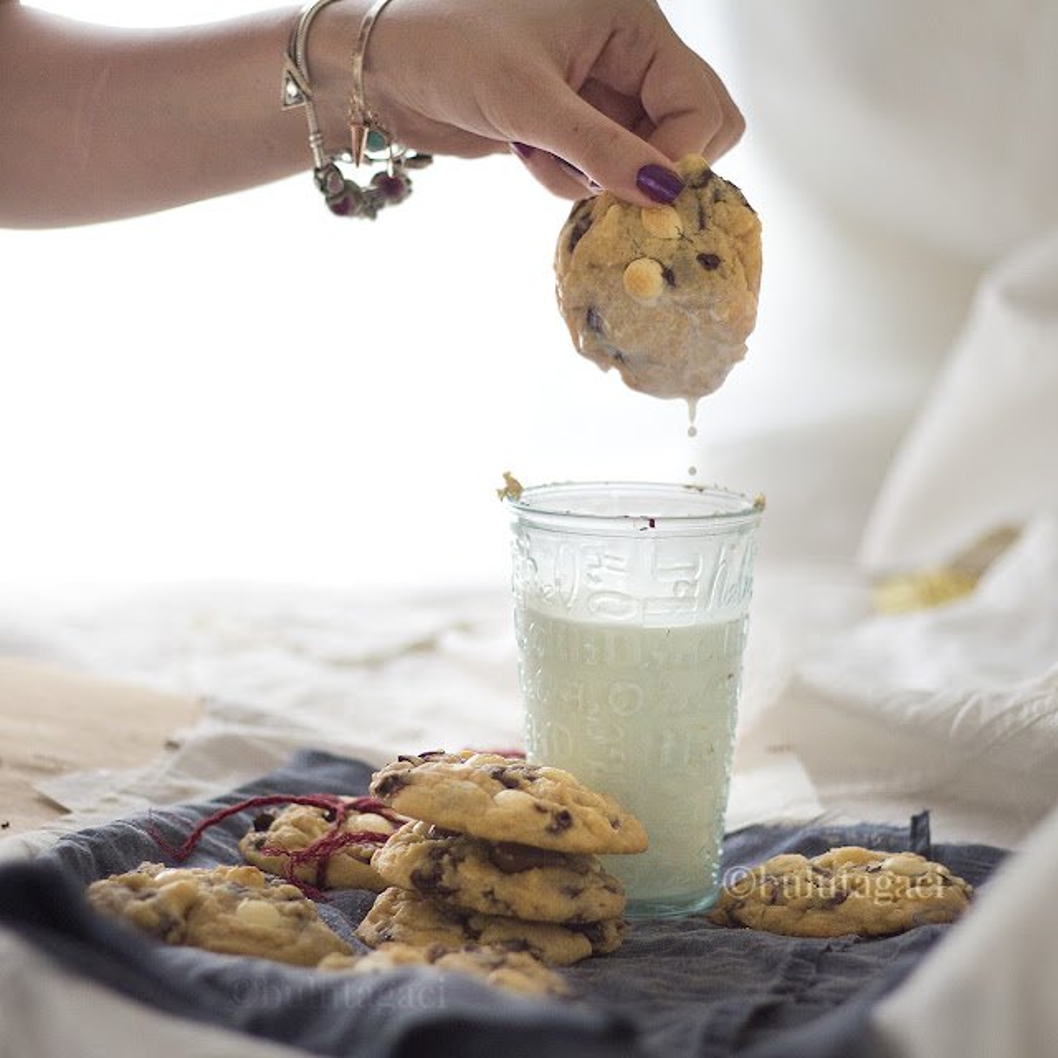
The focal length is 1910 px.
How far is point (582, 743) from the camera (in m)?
0.60
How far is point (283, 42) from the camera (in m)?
0.69
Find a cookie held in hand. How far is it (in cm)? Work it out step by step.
Location: (662, 285)
Opposite edges: (632, 387), (701, 159)
Span in the image = √((701 − 632)² + (387 − 159)²) = 238 px
Actual span ≈ 7.6 cm
Distance from the camera = focal length × actual span ÷ span in the image = 1910 × 7.6 ÷ 238 = 61.0 cm
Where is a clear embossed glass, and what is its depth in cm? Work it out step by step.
Location: (637, 662)
Opposite edges: (614, 483), (673, 913)
Span in the image = √((673 − 614)² + (913 − 483)²) = 434 px
Actual span ≈ 13.6 cm
Distance from the camera = focal length × actual span ÷ span in the image = 1910 × 13.6 ÷ 434 = 59.9 cm
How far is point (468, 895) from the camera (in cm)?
53.6
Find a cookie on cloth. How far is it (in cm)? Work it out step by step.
Location: (506, 800)
Opposite edges: (377, 774), (645, 834)
Span in the image = √((645 − 377)² + (834 − 774)²) = 275 px
Actual span ≈ 7.8 cm
Distance from the camera = focal length × actual span ÷ span in the image = 1910 × 7.8 ÷ 275 = 54.2 cm
